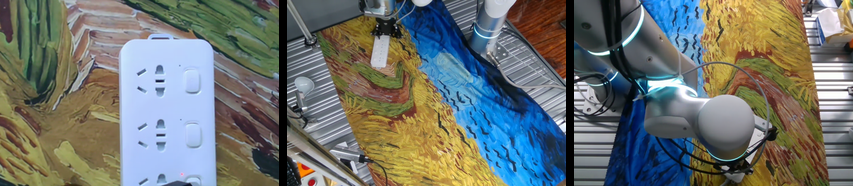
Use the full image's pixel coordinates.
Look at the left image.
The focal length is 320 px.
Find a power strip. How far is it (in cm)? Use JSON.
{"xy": [167, 113], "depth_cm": 24.3}
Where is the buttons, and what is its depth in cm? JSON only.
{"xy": [192, 81], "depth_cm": 24.5}
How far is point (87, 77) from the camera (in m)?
0.266
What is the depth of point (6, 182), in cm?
25.9
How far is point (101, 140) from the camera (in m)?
0.267
